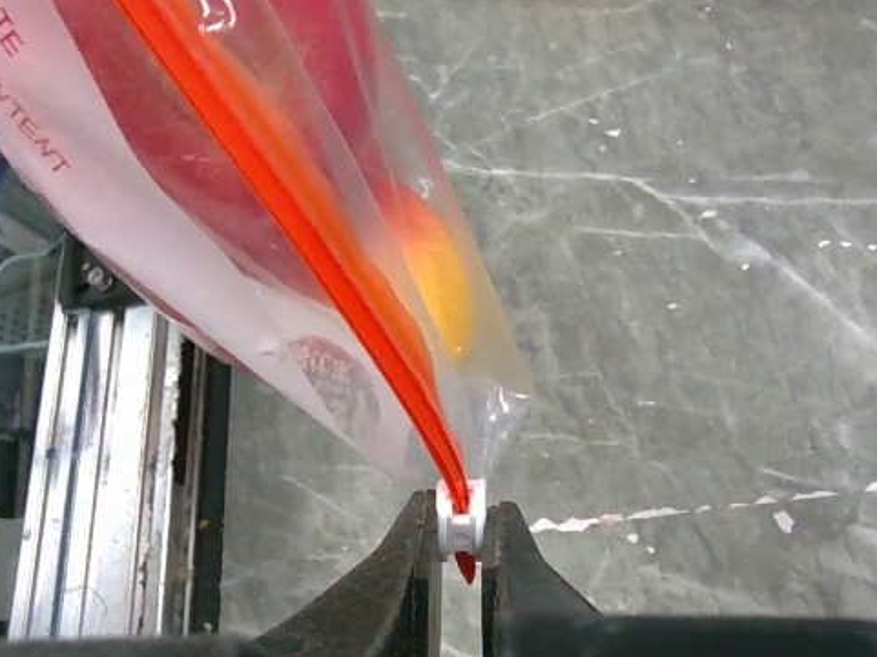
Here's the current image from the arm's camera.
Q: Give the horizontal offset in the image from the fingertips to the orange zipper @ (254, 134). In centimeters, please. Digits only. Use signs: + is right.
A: -3.3
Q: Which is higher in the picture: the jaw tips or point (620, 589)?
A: the jaw tips
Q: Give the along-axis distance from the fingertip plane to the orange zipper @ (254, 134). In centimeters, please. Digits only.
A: 1.6
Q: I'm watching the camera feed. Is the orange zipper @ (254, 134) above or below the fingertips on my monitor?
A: above
